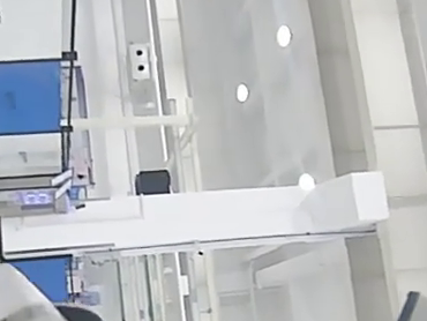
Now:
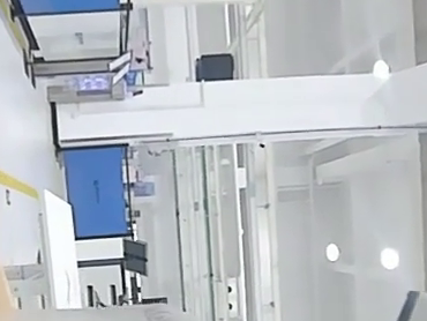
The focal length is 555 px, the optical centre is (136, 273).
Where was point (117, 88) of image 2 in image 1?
[60, 202]
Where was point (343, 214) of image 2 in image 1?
[284, 316]
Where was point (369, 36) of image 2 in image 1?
[293, 153]
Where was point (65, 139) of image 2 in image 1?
[9, 251]
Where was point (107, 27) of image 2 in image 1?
[49, 146]
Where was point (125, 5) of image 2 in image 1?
[65, 127]
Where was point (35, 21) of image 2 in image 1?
out of view
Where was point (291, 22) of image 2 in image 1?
[220, 142]
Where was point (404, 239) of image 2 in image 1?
out of view
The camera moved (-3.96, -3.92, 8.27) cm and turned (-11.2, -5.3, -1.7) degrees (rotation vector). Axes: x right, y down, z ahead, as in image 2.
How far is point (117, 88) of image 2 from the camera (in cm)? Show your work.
Match in image 1: (60, 202)
Lens distortion: small
With the camera's turn undone = (60, 202) rotated by (11.2, 5.3, 1.7) degrees = (114, 87)
Disparity in x = 114 - 117 = -3 px, too small to triangulate
Depth ≈ 719.9 cm
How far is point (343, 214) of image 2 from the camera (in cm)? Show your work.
Match in image 1: (284, 316)
Lens distortion: small
With the camera's turn undone = (284, 316) rotated by (11.2, 5.3, 1.7) degrees = (342, 212)
Disparity in y = 212 - 214 = -2 px, too small to triangulate
Depth ≈ 896.7 cm
